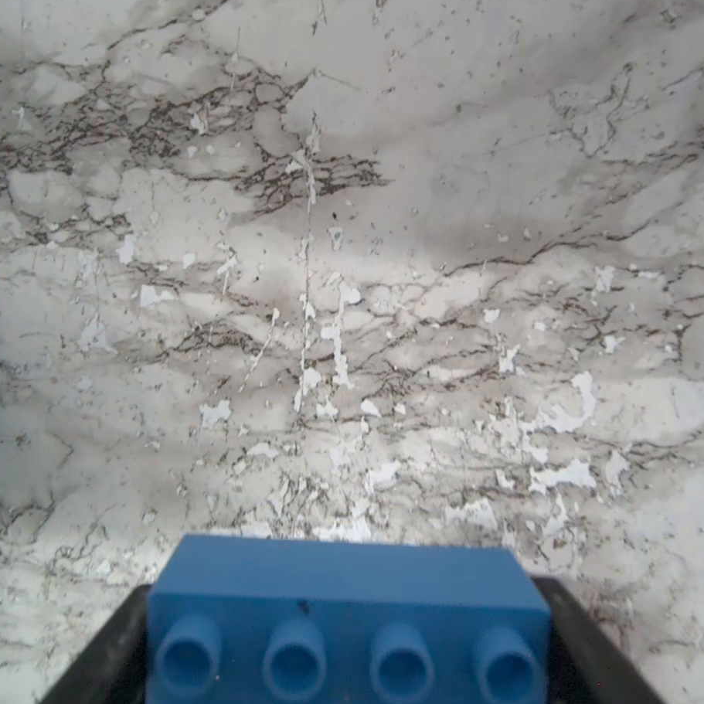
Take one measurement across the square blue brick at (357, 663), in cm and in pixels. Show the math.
Physical size ~ 4.9 cm
Edge pixels: (149, 660), (545, 667)
Size in the image = sqrt((545 - 149)**2 + (667 - 660)**2) = 396 px
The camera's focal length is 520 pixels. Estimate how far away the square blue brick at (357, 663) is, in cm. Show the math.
Distance from the camera = focal length * physical size / size in the image = 520 * 4.9 / 396 = 6.4 cm
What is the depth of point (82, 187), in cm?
25.1
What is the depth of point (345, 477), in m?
0.236
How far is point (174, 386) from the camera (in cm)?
24.6
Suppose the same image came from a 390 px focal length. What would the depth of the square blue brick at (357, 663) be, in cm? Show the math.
Distance from the camera = focal length * physical size / size in the image = 390 * 4.9 / 396 = 4.8 cm
